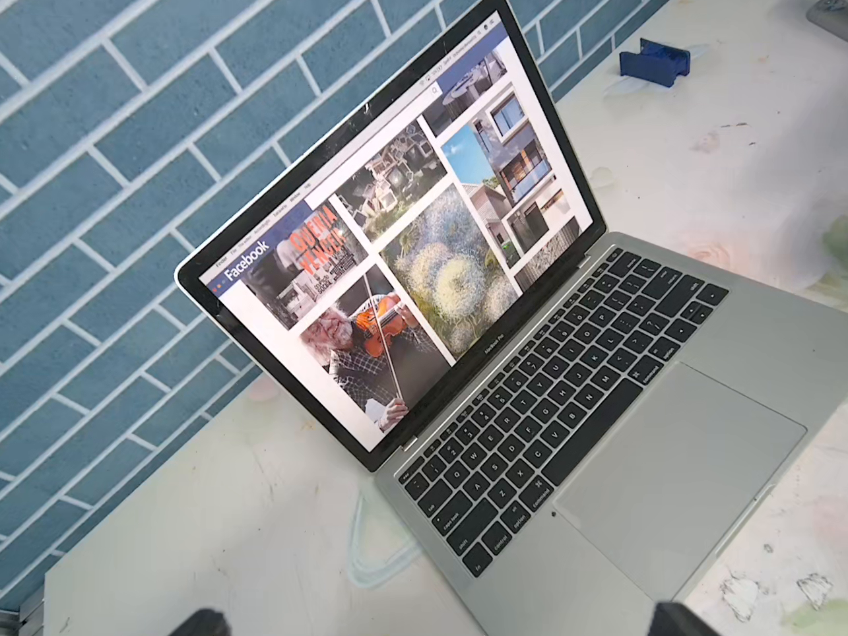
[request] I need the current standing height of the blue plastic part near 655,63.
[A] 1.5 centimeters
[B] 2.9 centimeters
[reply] B
